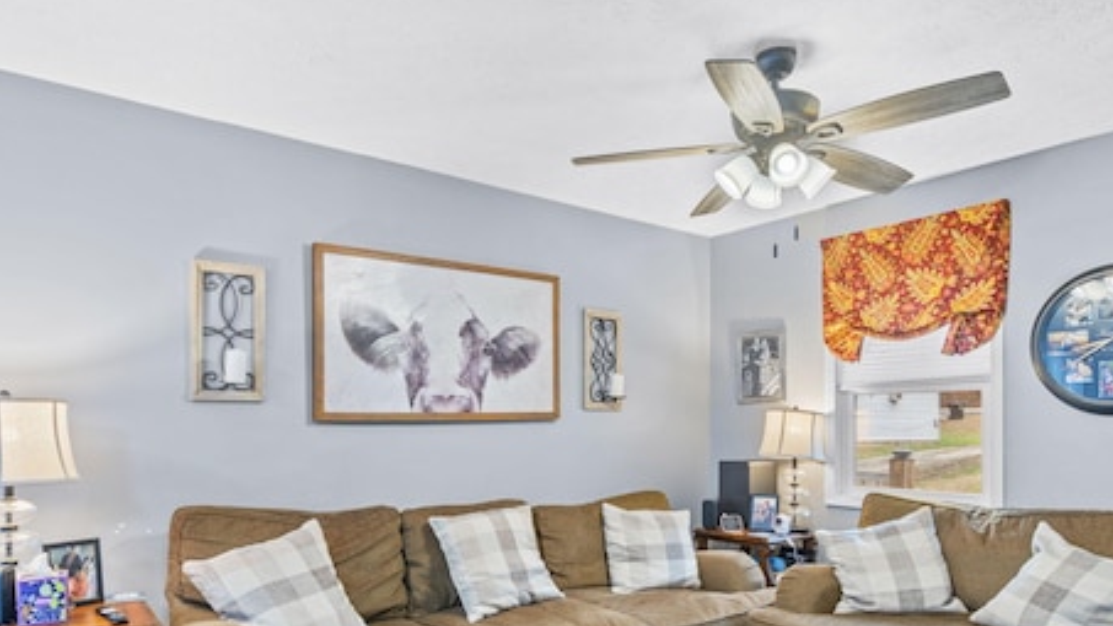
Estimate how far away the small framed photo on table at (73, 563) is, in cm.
265.0
